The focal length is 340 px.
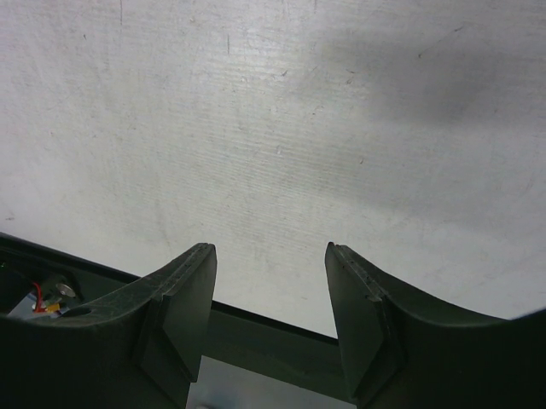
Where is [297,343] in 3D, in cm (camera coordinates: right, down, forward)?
(3.0, 16.3, 38.8)

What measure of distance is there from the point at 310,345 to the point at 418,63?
1.039 feet

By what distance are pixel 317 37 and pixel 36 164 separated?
0.951ft

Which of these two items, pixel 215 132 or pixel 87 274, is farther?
pixel 87 274

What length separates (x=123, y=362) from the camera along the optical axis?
2.34 inches

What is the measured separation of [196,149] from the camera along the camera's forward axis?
0.809 ft

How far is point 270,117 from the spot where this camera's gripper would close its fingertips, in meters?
0.096

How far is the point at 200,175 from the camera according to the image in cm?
26.2

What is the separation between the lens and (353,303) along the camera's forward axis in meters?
0.103

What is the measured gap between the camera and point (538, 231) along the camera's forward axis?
0.206 m

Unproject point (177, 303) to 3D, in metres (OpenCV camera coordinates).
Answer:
(-0.025, 0.027, 0.091)

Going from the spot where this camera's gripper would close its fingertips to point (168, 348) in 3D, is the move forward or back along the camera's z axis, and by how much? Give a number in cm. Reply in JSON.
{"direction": "back", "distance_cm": 6.5}

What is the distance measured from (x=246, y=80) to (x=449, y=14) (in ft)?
0.357

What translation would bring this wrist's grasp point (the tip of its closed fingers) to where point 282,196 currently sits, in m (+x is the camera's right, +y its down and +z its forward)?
(0.011, -0.024, 0.101)

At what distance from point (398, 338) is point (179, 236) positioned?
278 mm

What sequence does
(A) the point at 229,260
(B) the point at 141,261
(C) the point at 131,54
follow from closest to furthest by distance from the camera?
(C) the point at 131,54
(A) the point at 229,260
(B) the point at 141,261

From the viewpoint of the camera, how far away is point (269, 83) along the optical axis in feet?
0.650

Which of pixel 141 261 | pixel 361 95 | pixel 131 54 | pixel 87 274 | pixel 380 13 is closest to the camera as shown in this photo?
pixel 380 13

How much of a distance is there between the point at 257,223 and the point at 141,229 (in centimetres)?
13.0

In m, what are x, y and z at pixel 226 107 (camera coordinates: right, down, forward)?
(-0.029, -0.062, 0.217)

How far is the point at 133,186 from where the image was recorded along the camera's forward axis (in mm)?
294

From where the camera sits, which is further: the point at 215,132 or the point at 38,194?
the point at 38,194

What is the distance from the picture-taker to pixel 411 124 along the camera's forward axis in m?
0.188

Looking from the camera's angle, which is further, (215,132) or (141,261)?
(141,261)

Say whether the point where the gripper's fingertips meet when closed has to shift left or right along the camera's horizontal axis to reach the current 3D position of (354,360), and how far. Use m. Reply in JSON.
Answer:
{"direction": "right", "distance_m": 0.029}

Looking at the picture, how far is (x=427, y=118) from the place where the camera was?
0.603ft

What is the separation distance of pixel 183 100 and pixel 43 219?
0.267 m
